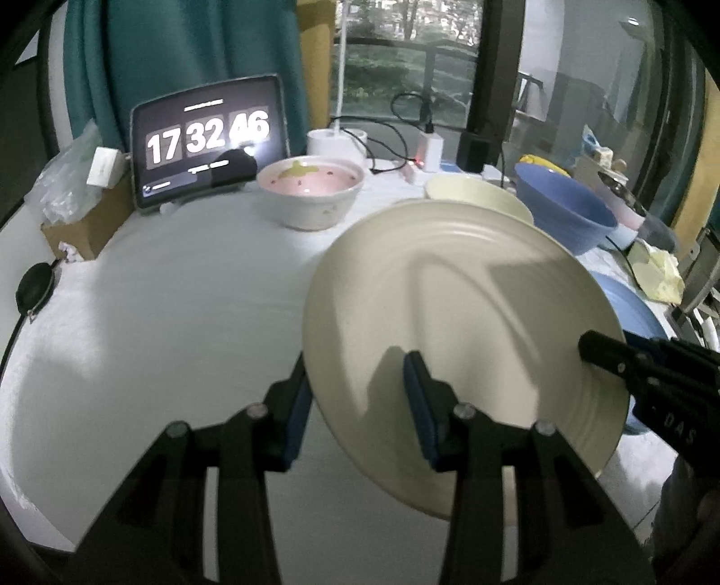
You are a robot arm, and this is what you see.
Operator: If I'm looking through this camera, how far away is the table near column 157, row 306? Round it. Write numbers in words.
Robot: Twenty-one centimetres.
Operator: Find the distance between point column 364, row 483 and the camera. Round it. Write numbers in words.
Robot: Thirteen centimetres.
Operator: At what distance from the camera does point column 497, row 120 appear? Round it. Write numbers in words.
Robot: Forty-six centimetres.
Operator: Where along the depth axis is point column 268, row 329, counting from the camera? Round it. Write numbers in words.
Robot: Twenty centimetres.
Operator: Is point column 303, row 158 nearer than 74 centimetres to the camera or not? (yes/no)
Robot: Yes.
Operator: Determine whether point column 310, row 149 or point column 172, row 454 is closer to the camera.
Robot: Point column 172, row 454.
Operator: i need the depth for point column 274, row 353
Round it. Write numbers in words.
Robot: Nineteen centimetres.
